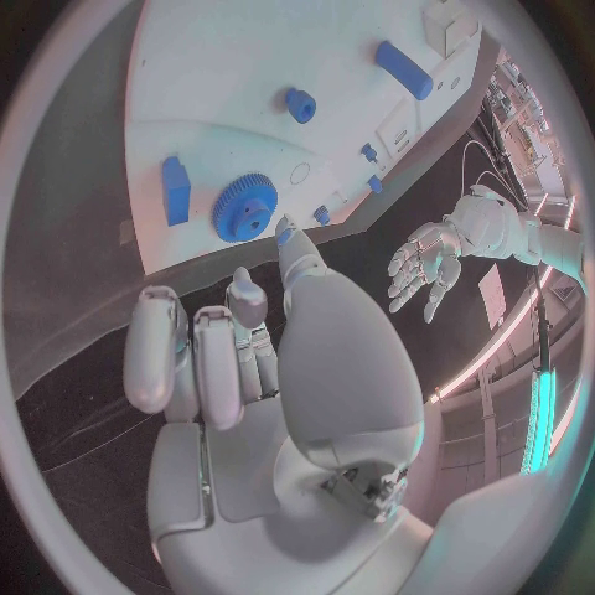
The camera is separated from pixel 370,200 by 367 millimeters.
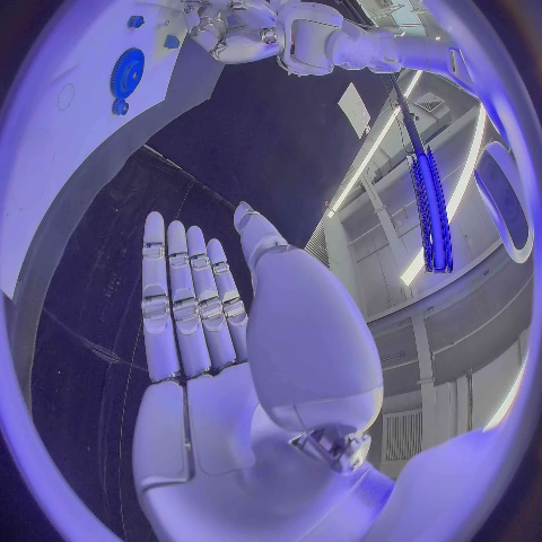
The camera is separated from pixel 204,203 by 869 millimeters.
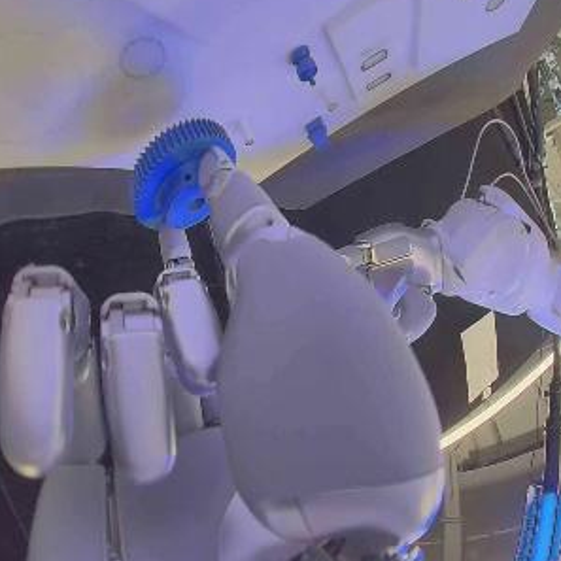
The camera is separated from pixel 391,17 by 133 millimeters.
